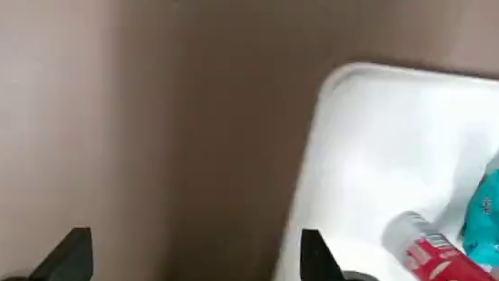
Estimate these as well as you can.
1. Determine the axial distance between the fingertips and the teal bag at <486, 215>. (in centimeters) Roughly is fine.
19cm
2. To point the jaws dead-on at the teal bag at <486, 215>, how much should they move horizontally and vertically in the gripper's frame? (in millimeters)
270mm right / 67mm down
